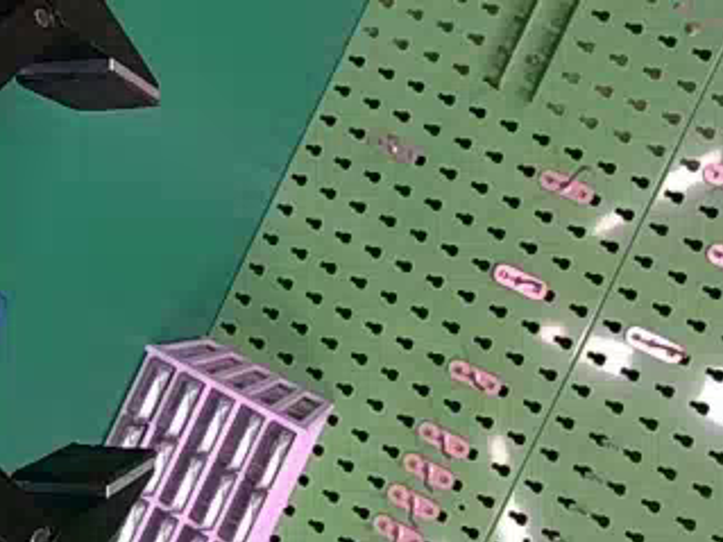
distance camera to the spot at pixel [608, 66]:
68 centimeters.
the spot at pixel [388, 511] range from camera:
70 centimeters.
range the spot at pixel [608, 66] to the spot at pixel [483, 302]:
38 centimeters.
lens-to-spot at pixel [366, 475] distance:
71 centimeters.
